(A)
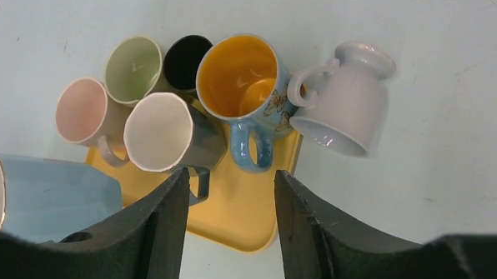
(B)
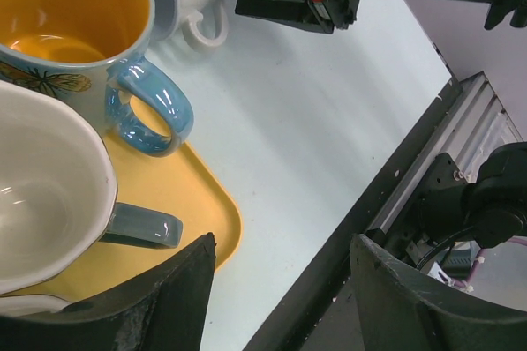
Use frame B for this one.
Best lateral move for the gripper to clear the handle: right.
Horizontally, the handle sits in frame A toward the left.
